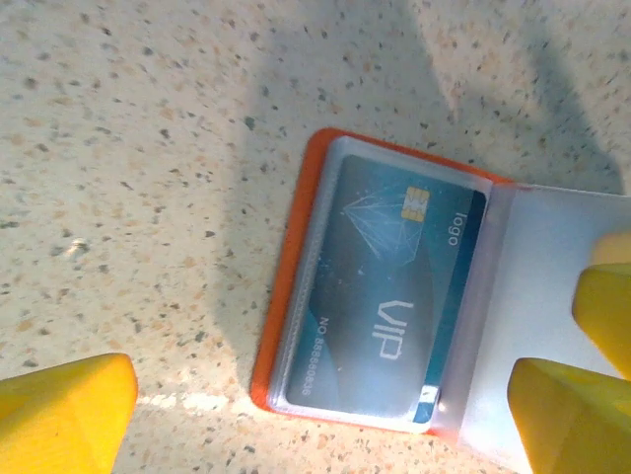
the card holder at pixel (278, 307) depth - 13 cm
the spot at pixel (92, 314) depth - 12 cm
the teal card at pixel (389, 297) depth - 13 cm
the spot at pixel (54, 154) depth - 12 cm
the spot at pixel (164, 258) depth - 13 cm
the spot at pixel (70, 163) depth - 12 cm
